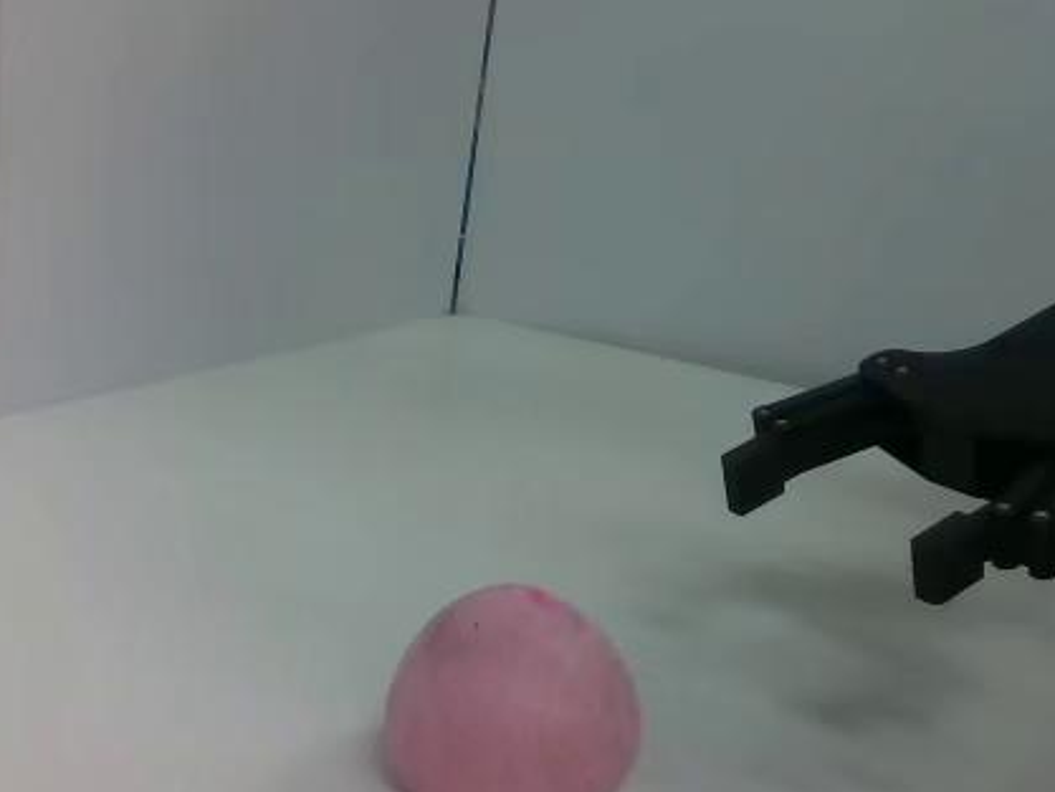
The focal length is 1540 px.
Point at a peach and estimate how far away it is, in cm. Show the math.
Position in the image: (517, 707)
Endpoints: (385, 707), (638, 707)
Size in pixels = 638 − 385 = 253 px
True size ≈ 6.0 cm
Distance = focal length × true size ÷ size in pixels = 1540 × 6.0 ÷ 253 = 36.5 cm
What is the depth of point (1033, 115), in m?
0.754
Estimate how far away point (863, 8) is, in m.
0.772
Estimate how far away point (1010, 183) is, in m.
0.766
